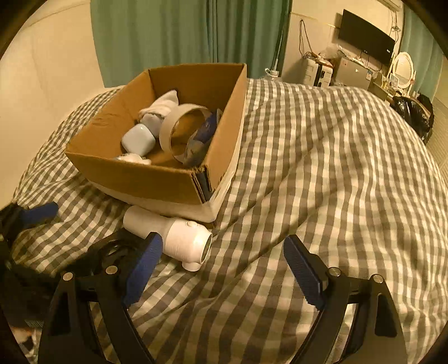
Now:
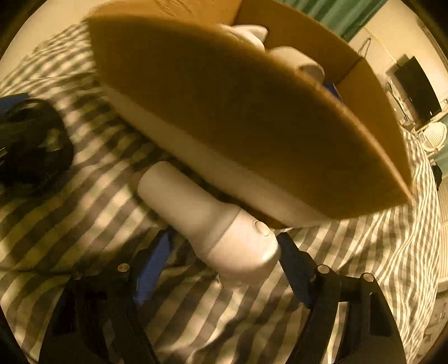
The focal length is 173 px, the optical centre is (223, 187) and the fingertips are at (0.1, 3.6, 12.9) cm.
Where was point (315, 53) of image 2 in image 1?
[214, 86]
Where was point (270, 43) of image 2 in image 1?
[182, 99]
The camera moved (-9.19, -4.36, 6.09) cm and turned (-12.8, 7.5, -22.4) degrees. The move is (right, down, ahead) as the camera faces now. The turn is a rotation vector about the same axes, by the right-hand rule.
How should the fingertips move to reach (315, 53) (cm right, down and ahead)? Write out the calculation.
Same point in image 1: (214, 86)
Lens distortion: too large to triangulate
Estimated depth ≈ 14.8 cm
Right of the camera ≈ 11.9 cm
Down from the camera ≈ -17.3 cm
Offset = (right, down, depth) − fingertips = (11.9, -17.3, 14.8) − (0.1, 3.6, 12.9) = (11.8, -20.9, 1.9) cm
Between the fingers? no
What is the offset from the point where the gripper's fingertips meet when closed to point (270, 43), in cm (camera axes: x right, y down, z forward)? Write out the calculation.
Same point in image 1: (182, 99)
Lens distortion: too large to triangulate
Estimated depth ≈ 17.0 cm
Right of the camera ≈ 6.5 cm
Down from the camera ≈ -20.0 cm
Offset = (right, down, depth) − fingertips = (6.5, -20.0, 17.0) − (0.1, 3.6, 12.9) = (6.4, -23.6, 4.1) cm
Between the fingers? no
